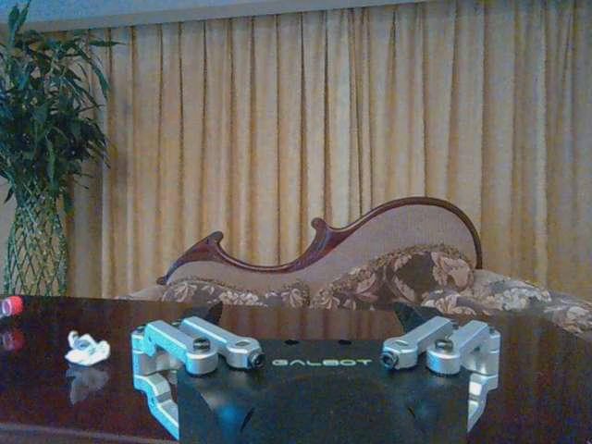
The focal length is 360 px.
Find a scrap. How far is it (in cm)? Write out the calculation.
Location: (88, 348)
Edges: (69, 347), (109, 355)
Apparent size = √((109 - 69)² + (355 - 347)²) = 41 px
True size ≈ 4.9 cm
Depth = focal length × true size / apparent size = 360 × 4.9 / 41 = 43.0 cm
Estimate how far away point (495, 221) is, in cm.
228.9
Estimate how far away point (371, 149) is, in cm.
239.7
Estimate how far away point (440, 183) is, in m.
2.340
